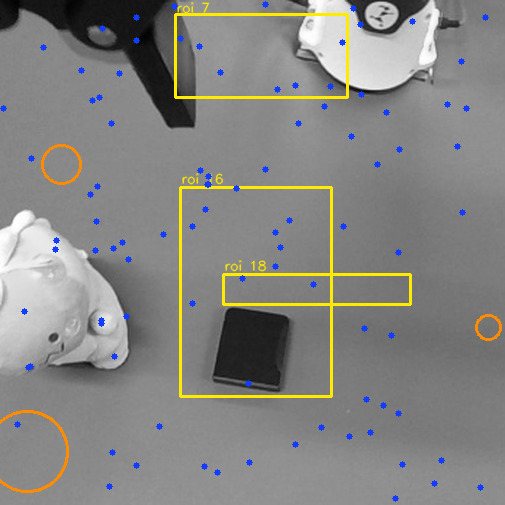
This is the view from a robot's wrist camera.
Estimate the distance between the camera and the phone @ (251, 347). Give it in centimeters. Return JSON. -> {"answer_cm": 60.9}
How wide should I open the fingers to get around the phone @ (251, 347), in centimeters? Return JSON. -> {"answer_cm": 7.5}
